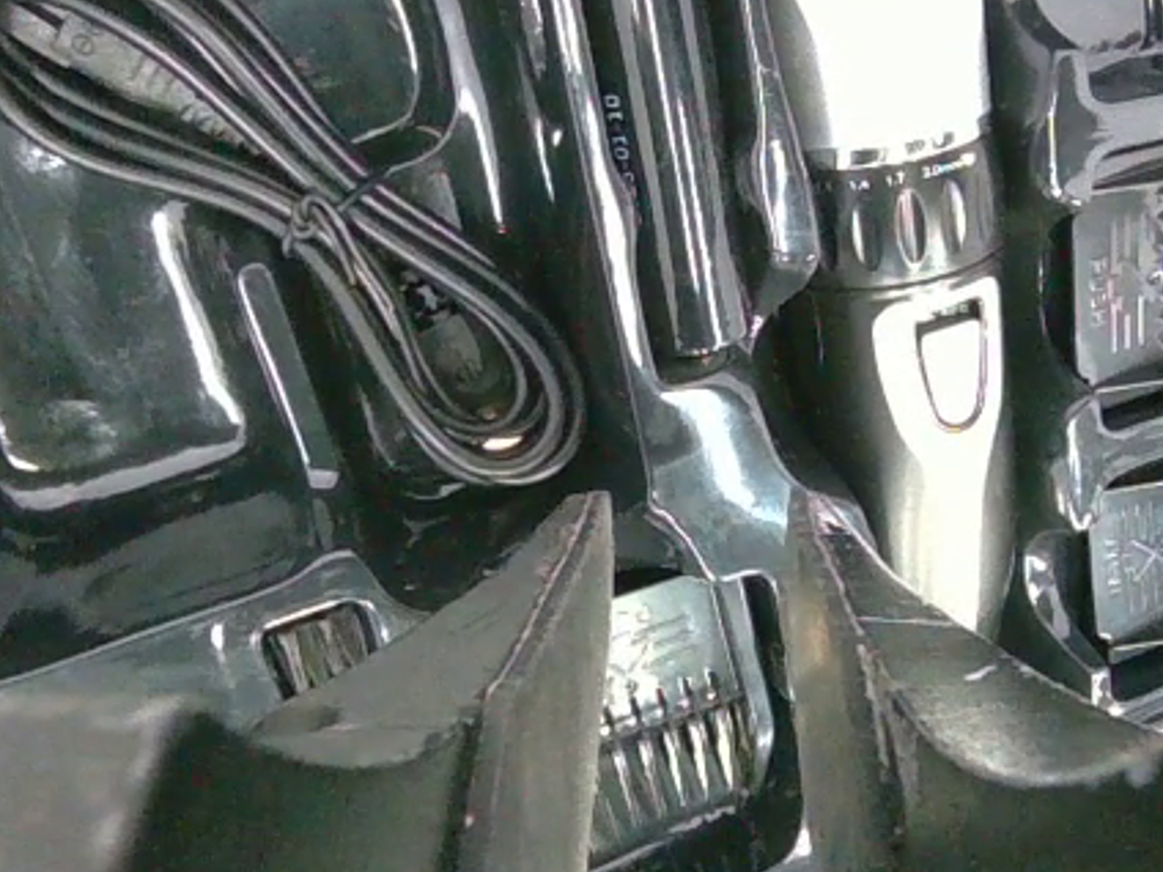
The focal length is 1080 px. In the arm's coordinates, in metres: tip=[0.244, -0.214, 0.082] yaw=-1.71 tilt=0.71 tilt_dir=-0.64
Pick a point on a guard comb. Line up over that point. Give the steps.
Guard comb: pixel (676, 733)
Where the gripper would land: (652, 480)
Offset right in the picture ≈ 0.005 m
Offset up in the picture ≈ -0.049 m
Picture right, in the arm's axes = (cos(yaw), sin(yaw)) = (cos(-1.71), sin(-1.71)) = (-0.139, -0.990)
Picture up, in the arm's axes = (-sin(yaw), cos(yaw)) = (0.990, -0.139)
Move = offset right * picture right + offset up * picture up = 0.005 * (-0.139, -0.990) + (-0.049) * (0.990, -0.139) = (-0.049, 0.002) m
New position = tip + move = (0.244, -0.214) + (-0.049, 0.002) = (0.195, -0.212) m
Length of the move = sqrt((-0.049)^2 + 0.002^2) = 0.049 m
Lined up already (within 0.02 m)? 0.049 >= 0.02, so no
